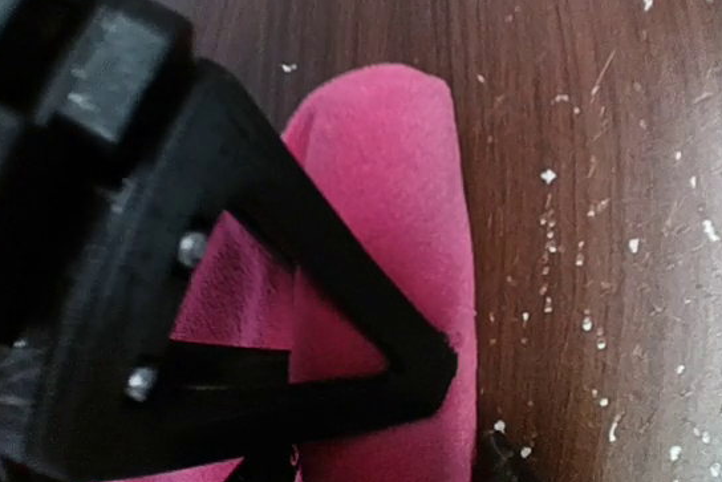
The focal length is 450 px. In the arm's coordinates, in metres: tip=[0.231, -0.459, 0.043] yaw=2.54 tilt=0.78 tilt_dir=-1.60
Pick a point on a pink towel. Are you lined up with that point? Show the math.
Pink towel: at (373, 136)
Spot straight below the gripper: (382, 454)
Error right in the image ~ 0.001 m
Error up in the image ~ 0.072 m
Image right, in the arm's axes = (cos(yaw), sin(yaw)) = (cos(2.54), sin(2.54)) = (-0.824, 0.566)
Image up, in the arm's axes = (-sin(yaw), cos(yaw)) = (-0.566, -0.824)
Move = error right * image right + error up * image up = 0.001 * (-0.824, 0.566) + 0.072 * (-0.566, -0.824) = (-0.042, -0.059) m
New position = tip + move = (0.231, -0.459) + (-0.042, -0.059) = (0.189, -0.518) m
Length of the move = sqrt((-0.042)**2 + (-0.059)**2) = 0.072 m
Lined up (within 0.02 m)? 0.072 >= 0.02, so no
